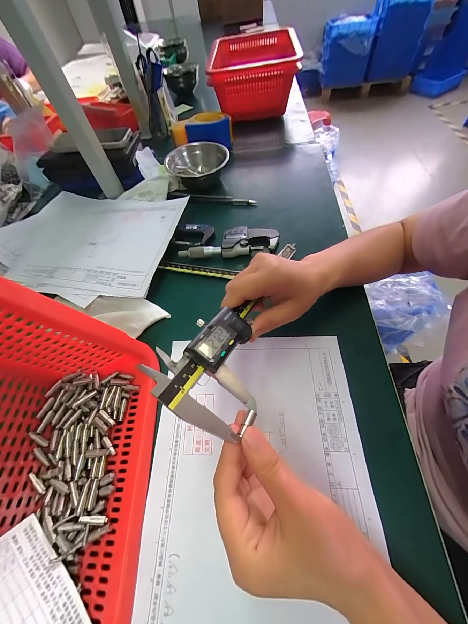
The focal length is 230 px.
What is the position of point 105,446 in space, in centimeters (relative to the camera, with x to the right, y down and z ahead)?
(-13.4, 13.9, 24.2)

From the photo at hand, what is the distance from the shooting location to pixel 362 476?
0.21 metres

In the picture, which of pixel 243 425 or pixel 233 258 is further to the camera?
pixel 233 258

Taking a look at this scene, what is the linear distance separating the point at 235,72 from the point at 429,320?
704mm

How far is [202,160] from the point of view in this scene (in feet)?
1.66

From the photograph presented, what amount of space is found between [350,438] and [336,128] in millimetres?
1955

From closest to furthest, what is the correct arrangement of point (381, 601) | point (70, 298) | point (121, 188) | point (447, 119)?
1. point (381, 601)
2. point (70, 298)
3. point (121, 188)
4. point (447, 119)

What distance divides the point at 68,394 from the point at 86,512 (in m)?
0.12

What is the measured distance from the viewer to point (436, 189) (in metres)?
1.50

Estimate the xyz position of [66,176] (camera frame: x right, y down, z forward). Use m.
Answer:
(-0.343, -0.277, 0.478)

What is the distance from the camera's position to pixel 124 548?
0.20 m

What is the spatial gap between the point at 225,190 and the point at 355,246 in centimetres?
32.7

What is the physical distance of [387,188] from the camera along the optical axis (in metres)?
1.58

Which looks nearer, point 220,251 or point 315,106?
point 220,251

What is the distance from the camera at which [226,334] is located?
0.20 m

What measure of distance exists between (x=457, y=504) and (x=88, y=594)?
0.35 meters

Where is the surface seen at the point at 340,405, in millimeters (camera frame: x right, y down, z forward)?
(114, 101, 249)

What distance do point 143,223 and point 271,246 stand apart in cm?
23.1

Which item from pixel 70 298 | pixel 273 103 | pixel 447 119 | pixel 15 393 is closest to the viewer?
pixel 15 393

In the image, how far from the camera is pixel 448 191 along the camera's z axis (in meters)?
1.48

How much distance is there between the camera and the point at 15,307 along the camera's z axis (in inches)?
7.14

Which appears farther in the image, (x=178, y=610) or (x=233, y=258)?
(x=233, y=258)

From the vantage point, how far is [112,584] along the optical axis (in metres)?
0.19
